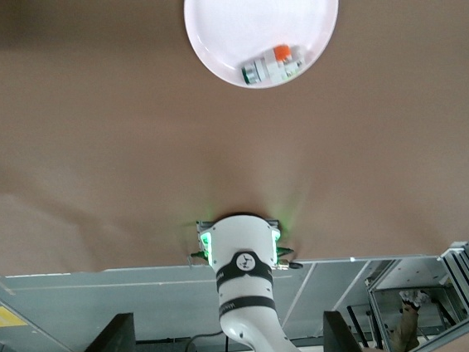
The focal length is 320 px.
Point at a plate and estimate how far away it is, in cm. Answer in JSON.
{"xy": [230, 32], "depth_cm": 40.8}
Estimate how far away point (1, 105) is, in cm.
45.8
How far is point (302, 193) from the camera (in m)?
0.680
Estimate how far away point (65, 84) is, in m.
0.444
